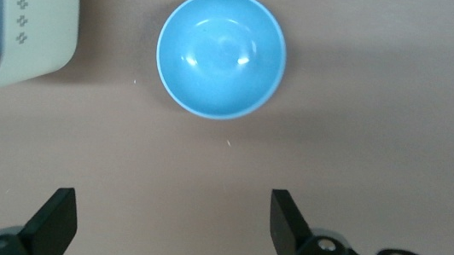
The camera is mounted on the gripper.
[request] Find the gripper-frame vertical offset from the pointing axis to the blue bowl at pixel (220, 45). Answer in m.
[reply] up 0.087 m
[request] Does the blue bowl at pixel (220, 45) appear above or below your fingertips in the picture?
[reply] above
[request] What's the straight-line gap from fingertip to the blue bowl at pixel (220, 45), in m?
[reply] 0.250 m
